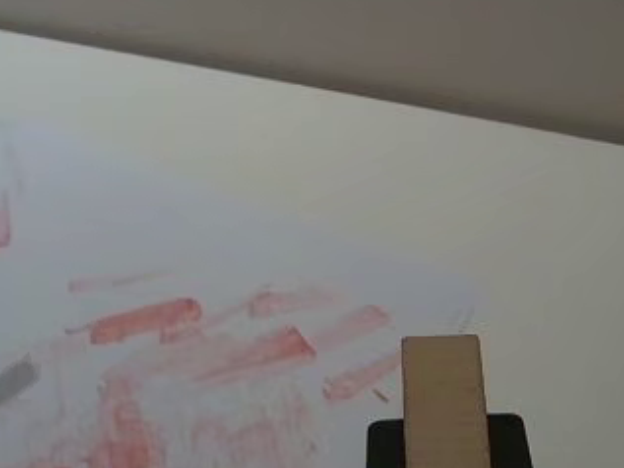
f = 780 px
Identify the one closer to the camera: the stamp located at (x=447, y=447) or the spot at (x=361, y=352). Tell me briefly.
Going with the stamp located at (x=447, y=447).
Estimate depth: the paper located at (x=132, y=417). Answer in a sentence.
That's 29.2 centimetres.
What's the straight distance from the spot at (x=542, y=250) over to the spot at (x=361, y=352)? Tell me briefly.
8.8 centimetres
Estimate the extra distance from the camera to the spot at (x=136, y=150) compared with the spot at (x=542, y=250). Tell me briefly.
Close to 7.5 centimetres.
